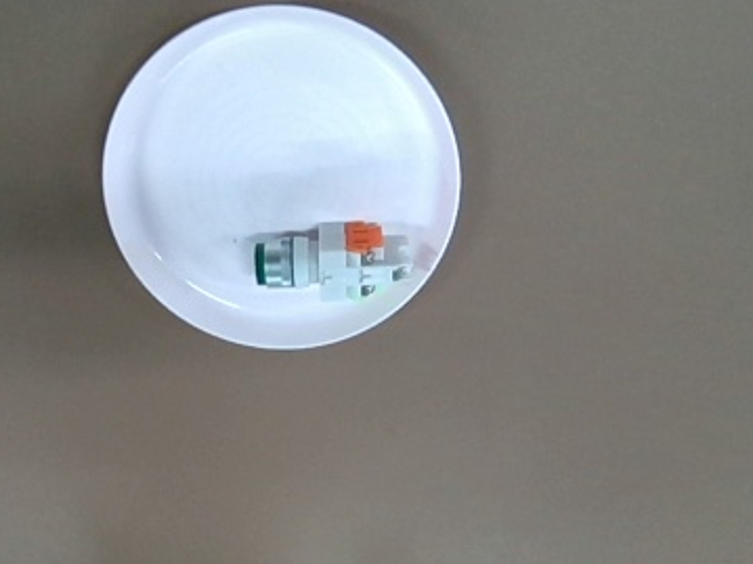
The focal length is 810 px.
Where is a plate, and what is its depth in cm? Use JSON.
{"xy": [280, 118], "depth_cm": 41.1}
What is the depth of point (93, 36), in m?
0.397
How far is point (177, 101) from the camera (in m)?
0.408
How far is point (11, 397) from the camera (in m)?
0.523
